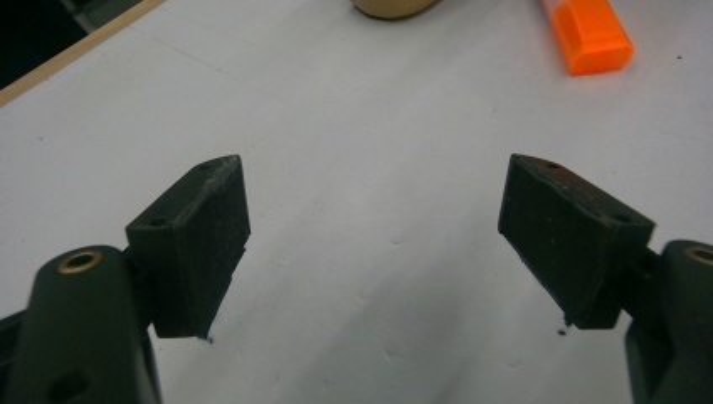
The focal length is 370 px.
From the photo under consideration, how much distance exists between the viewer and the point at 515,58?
0.599ft

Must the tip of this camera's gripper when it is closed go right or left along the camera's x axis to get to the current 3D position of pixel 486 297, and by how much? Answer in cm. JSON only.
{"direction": "right", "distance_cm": 3.8}

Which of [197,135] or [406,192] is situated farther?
[197,135]

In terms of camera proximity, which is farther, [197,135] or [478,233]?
[197,135]

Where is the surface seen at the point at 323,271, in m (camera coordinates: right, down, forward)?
(-0.013, 0.026, 0.139)

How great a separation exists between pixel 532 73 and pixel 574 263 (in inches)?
4.91

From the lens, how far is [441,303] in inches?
4.80

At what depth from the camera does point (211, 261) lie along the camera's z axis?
0.08m

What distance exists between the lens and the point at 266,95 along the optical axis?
213 millimetres

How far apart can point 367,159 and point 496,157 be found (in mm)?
55

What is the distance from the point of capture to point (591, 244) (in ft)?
0.25

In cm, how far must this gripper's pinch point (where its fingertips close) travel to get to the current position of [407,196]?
4.5

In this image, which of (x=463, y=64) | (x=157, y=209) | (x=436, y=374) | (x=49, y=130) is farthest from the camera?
(x=49, y=130)

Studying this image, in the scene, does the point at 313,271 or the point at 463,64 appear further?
the point at 463,64

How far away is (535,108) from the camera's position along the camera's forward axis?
16.1 cm

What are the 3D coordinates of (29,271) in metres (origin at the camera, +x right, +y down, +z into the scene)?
(-0.157, 0.033, 0.174)

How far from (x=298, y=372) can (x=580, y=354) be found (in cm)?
8.6

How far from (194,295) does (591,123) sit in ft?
0.52

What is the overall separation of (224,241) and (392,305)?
0.06 meters

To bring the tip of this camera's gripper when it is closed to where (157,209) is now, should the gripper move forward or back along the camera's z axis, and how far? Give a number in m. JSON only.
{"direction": "back", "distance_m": 0.030}

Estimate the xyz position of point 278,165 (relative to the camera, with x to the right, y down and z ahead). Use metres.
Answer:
(-0.038, -0.018, 0.177)

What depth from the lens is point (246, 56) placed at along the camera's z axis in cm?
24.4

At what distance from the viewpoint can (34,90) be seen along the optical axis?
11.36 inches

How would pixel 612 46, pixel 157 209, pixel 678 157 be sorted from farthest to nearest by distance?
pixel 612 46, pixel 678 157, pixel 157 209

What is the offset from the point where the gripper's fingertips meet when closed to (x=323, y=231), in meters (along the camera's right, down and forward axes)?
(-0.018, 0.016, 0.042)

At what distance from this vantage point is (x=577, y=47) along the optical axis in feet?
0.53

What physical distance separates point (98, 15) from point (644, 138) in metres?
1.70
